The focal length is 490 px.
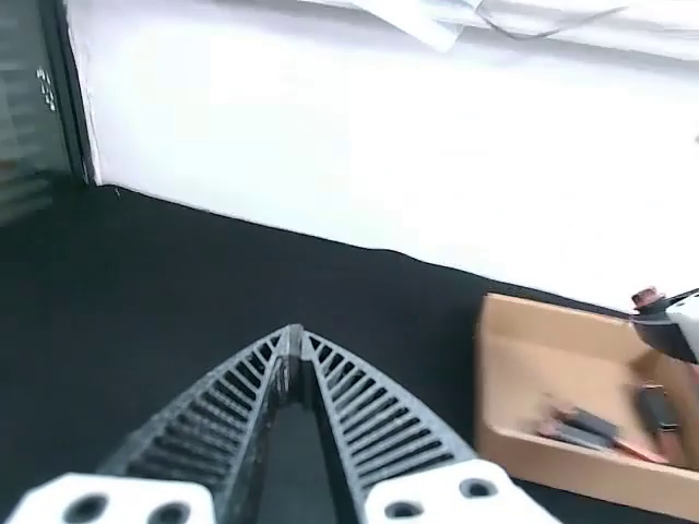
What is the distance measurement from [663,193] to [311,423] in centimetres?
47.7

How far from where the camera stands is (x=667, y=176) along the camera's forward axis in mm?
558

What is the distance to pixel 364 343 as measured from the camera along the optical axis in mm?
475

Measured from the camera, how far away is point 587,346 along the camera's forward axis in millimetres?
467

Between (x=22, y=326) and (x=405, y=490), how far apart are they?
50.7cm

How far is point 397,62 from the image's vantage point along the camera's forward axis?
1.921 ft

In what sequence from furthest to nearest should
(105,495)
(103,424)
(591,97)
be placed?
(591,97)
(103,424)
(105,495)

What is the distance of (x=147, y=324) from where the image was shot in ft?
1.578

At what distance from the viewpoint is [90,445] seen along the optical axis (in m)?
0.356

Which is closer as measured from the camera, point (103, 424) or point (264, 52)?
point (103, 424)

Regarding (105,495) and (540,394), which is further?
(540,394)

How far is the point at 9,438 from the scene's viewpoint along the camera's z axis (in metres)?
0.357

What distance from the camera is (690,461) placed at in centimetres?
36.7

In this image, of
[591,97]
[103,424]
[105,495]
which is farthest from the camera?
[591,97]

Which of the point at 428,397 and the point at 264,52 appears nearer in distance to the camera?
the point at 428,397

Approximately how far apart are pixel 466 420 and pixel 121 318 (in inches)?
13.34

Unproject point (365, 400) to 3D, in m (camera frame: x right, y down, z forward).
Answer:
(0.003, 0.029, 0.100)

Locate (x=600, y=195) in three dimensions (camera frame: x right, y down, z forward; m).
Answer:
(0.296, -0.076, 0.585)

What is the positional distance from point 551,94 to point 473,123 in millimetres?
89

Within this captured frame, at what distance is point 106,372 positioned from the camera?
0.420m

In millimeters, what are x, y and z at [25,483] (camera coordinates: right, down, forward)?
(-215, 148, 327)

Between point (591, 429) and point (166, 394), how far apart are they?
33.6cm

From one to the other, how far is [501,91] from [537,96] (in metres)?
0.039
